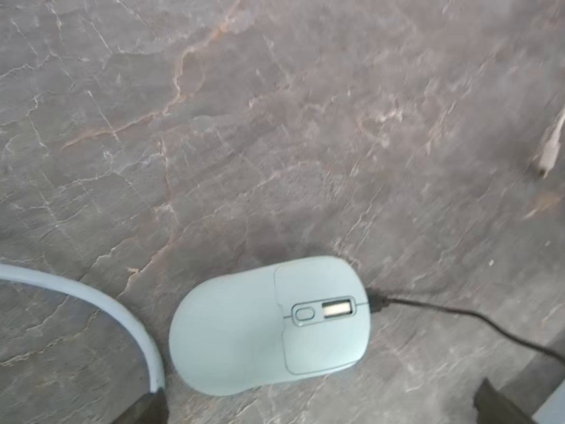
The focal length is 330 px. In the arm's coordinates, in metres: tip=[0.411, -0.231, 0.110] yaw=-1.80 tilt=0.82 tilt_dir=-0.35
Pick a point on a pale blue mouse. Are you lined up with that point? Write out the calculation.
Pale blue mouse: at (258, 325)
Where the gripper would land if it went straight down: (300, 381)
Error right in the picture ≈ -0.022 m
Error up in the picture ≈ 0.024 m
Picture right, in the arm's axes = (cos(yaw), sin(yaw)) = (cos(-1.80), sin(-1.80)) = (-0.227, -0.974)
Picture up, in the arm's axes = (-sin(yaw), cos(yaw)) = (0.974, -0.227)
Move = error right × picture right + error up × picture up = -0.022 × (-0.227, -0.974) + 0.024 × (0.974, -0.227) = (0.028, 0.016) m
New position = tip + move = (0.411, -0.231) + (0.028, 0.016) = (0.439, -0.215) m
Length of the move = √(0.028² + 0.016²) = 0.032 m
Lined up (within 0.02 m)? 0.032 ≥ 0.02, so no
